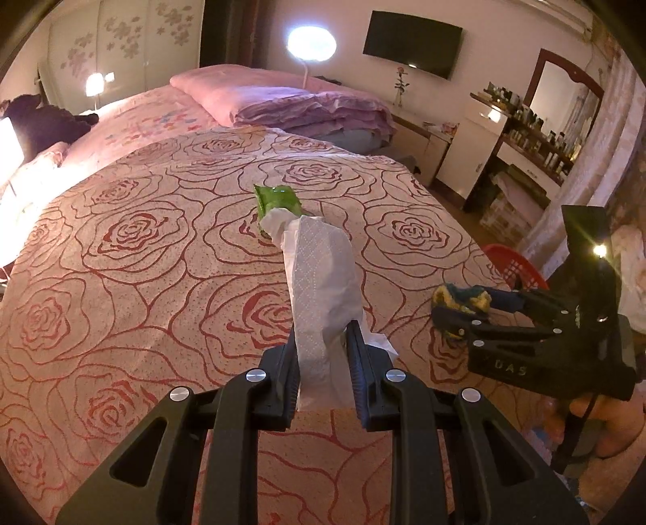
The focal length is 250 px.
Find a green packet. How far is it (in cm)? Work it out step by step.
Location: (281, 196)
Opposite edges: (257, 203), (298, 198)
Span in the image = √((298 − 257)² + (203 − 198)²) = 41 px
Real span ≈ 3.9 cm
Distance from the camera = focal length × real span / span in the image = 250 × 3.9 / 41 = 23.8 cm
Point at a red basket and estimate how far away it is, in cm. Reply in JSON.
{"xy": [510, 263], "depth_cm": 39.8}
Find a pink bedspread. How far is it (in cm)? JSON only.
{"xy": [149, 283], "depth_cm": 16.5}
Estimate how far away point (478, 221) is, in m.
1.511
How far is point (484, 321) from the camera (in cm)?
14.5
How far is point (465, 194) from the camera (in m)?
1.484
